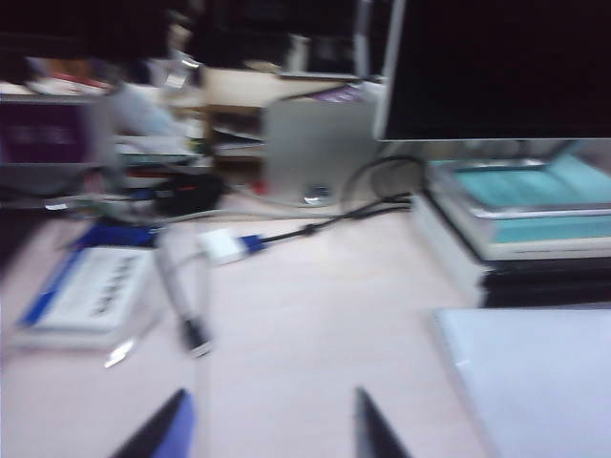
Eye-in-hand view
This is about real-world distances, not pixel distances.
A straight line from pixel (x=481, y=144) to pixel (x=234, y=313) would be 44.1 centimetres long.
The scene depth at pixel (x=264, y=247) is 57.6 centimetres.
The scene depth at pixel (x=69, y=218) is 59.4 centimetres.
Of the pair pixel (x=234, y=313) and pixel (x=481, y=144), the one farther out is pixel (x=481, y=144).
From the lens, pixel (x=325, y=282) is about 53.4 centimetres away.
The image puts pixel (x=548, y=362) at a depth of 46.1 centimetres.
